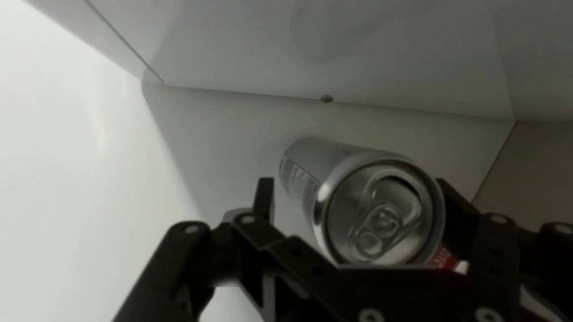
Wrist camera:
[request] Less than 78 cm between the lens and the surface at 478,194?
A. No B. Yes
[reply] B. Yes
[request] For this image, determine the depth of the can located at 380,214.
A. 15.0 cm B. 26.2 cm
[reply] A. 15.0 cm
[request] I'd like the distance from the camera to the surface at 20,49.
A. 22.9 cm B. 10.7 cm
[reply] A. 22.9 cm
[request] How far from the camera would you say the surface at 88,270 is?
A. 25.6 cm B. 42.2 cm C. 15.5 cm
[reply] A. 25.6 cm
